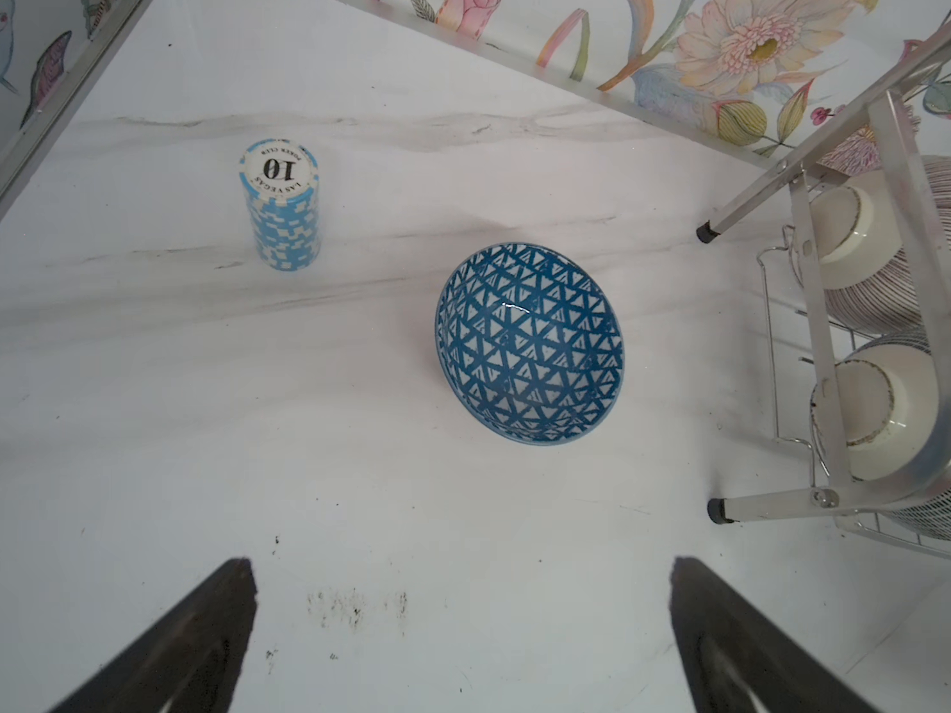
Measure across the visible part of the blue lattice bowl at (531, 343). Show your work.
Real span: about 11.7 cm
Edges: (475, 252), (583, 435)
Span in the image = sqrt((583 - 475)^2 + (435 - 252)^2) = 212 px
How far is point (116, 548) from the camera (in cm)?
21.3
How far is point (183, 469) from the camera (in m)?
0.232
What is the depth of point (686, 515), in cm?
29.8
